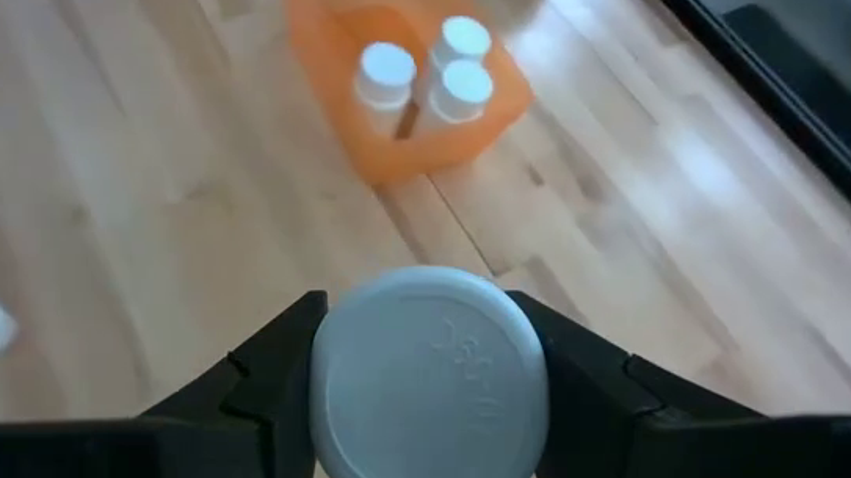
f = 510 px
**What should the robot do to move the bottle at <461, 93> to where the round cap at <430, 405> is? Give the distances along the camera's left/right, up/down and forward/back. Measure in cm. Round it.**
Left: 5 centimetres, then down: 12 centimetres, then back: 25 centimetres.

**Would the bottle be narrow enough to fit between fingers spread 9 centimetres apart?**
Yes.

